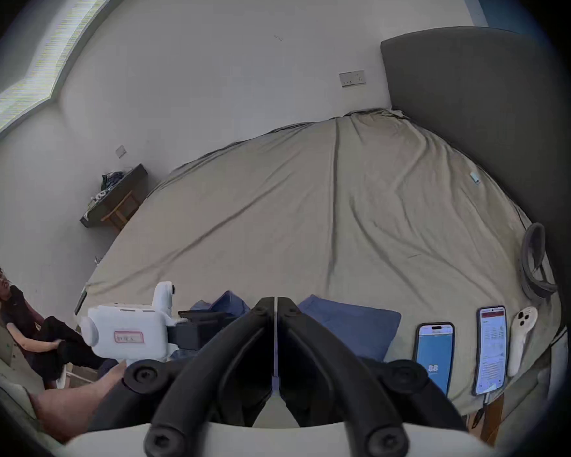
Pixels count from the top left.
Operator: how far away is the point at (x=278, y=63) from the camera in this shot
Use mm. Digits only.
Robot: 881
Operator: how far away is the point at (x=146, y=219) from the camera in this shot
Use mm. Digits only.
Robot: 910
Operator: how far away is the point at (x=362, y=295) from the camera in this shot
Use mm. Digits only.
Robot: 317
Operator: how far away is the point at (x=138, y=206) from the camera in this shot
Use mm. Digits only.
Robot: 1518
Operator: how far away is the point at (x=365, y=109) from the camera in this shot
Use mm. Digits only.
Robot: 1058
